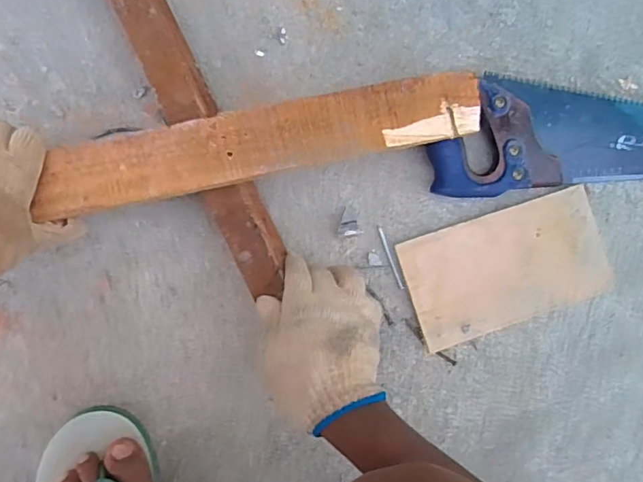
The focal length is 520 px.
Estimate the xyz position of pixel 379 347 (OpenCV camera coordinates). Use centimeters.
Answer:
(6.4, 11.5, 55.9)

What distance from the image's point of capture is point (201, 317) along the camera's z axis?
0.57 m

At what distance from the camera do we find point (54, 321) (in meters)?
0.57

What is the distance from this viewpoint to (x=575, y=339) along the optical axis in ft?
1.85

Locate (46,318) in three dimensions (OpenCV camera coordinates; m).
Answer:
(-0.282, 0.081, 0.576)

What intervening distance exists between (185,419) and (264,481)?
10.4 centimetres

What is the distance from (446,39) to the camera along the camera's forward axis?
0.57 meters

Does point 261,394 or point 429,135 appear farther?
point 261,394

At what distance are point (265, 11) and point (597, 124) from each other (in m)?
0.40

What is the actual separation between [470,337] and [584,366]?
13.9 cm

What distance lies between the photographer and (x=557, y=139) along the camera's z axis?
1.874 ft

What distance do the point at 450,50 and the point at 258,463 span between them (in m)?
0.49

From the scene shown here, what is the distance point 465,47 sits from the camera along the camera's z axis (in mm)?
570

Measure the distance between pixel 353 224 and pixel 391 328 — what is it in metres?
0.12

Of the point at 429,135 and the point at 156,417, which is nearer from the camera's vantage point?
the point at 429,135

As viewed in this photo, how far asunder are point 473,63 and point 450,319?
289mm

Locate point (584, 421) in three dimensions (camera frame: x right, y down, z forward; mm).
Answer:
(303, 208, 568)

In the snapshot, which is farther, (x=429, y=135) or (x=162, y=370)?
(x=162, y=370)

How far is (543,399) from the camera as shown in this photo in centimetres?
56.5

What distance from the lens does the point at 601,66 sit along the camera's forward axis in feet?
1.87

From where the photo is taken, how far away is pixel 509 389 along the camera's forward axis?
22.21 inches
